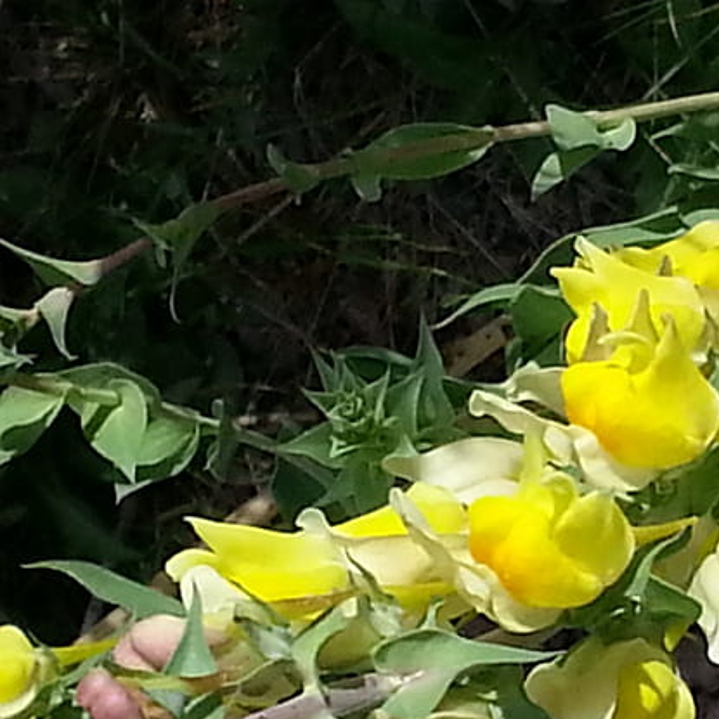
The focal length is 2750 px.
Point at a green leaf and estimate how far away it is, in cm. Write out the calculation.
Position in the image: (437, 667)
Opposite edges: (376, 669), (551, 652)
Apparent size = sqrt((551 - 376)^2 + (669 - 652)^2) = 176 px
Physical size ≈ 2.3 cm
Distance = focal length * physical size / apparent size = 2750 * 2.3 / 176 = 35.9 cm
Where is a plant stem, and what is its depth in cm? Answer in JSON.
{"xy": [494, 137], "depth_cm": 45.6}
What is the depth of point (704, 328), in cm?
39.2
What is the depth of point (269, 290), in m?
0.590
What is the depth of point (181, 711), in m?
0.352
